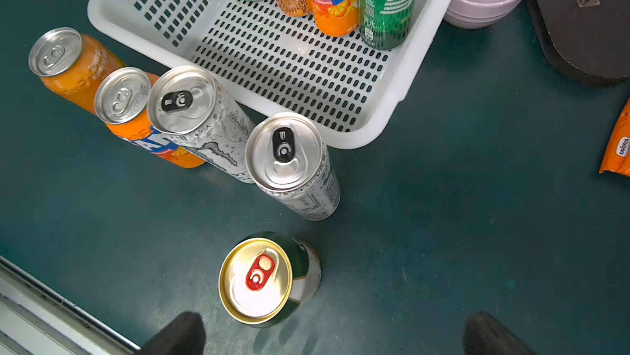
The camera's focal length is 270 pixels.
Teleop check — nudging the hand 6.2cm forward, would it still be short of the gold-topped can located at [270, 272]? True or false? True
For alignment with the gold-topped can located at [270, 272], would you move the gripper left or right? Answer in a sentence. The lateral correction needed for the gold-topped can located at [270, 272] is to the left.
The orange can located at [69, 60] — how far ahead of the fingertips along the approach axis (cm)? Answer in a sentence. The fingertips would draw even with the orange can located at [69, 60] after a forward move of 21.7cm.
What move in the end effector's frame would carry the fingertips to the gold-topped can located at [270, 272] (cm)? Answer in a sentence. Using the gripper's own axes, the move from the fingertips to the gold-topped can located at [270, 272] is 4.3cm left, 5.9cm down and 8.4cm forward.
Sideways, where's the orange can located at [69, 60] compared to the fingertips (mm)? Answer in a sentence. The lateral shift required before the jaws line up with the orange can located at [69, 60] is 252mm left.
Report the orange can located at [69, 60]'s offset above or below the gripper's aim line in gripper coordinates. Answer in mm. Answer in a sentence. The gripper's vertical error to the orange can located at [69, 60], expressed in its own frame, is 62mm up.
